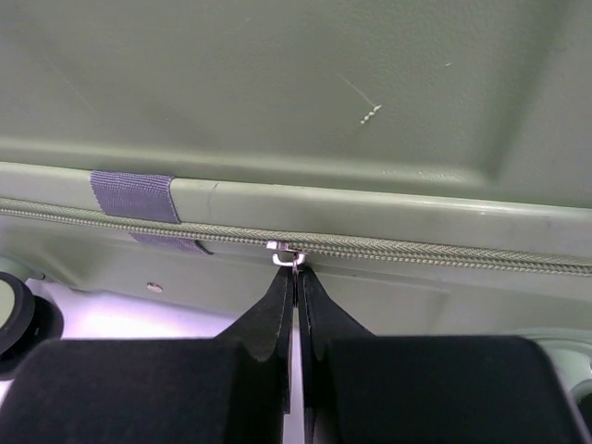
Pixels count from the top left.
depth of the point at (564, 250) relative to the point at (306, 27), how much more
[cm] about 2.2 centimetres
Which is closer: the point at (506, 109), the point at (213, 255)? the point at (506, 109)
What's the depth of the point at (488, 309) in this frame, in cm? about 14.0 centimetres
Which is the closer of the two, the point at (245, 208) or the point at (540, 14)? the point at (540, 14)
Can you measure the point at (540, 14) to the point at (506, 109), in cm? about 1.8 centimetres
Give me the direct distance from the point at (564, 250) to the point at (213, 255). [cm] about 12.2 centimetres
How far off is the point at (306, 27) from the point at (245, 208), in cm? about 5.5 centimetres
